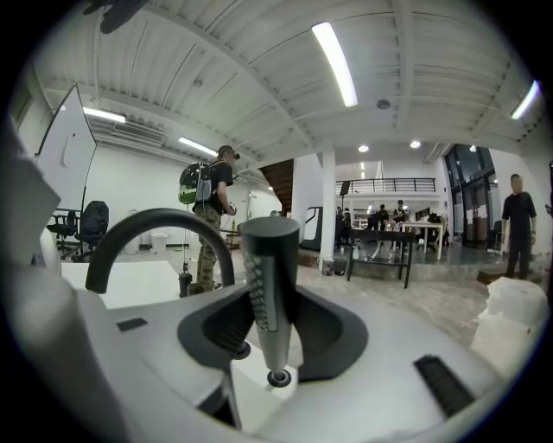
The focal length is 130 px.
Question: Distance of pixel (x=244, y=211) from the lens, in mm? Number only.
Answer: 5072

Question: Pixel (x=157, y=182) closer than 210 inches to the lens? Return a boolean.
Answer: True

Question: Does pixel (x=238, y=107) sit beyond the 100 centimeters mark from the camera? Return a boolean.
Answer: True

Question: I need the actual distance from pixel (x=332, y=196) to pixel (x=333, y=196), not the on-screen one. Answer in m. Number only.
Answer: 0.036

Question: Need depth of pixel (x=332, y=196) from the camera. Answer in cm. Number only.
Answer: 239.8

